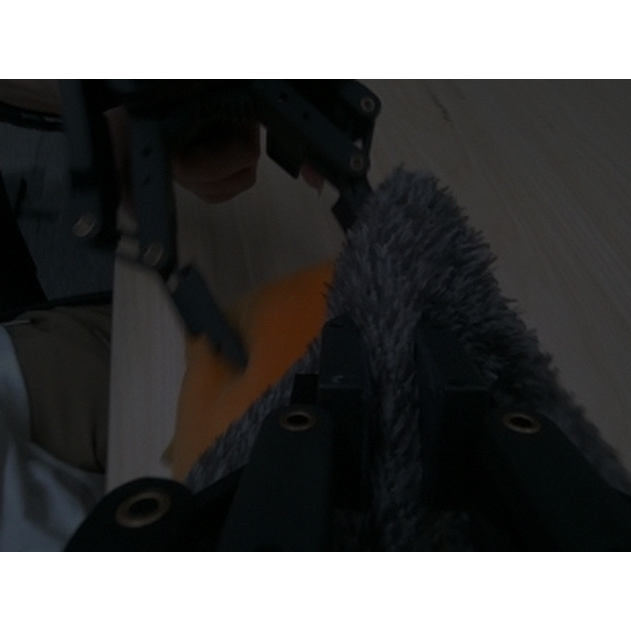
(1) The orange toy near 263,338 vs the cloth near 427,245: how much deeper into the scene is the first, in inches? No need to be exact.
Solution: Around 2 inches
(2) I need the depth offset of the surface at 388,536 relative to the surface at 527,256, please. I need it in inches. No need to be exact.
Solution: Around -8 inches
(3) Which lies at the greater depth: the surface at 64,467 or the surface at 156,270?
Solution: The surface at 64,467
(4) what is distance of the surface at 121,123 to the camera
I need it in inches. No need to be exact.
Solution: Around 6 inches
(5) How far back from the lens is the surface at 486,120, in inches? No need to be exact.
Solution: Around 14 inches
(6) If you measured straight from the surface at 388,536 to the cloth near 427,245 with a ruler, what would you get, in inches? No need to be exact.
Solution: Around 2 inches
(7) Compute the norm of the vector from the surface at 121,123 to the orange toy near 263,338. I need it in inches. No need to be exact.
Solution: Around 3 inches
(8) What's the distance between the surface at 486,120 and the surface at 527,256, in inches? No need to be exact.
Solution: Around 6 inches
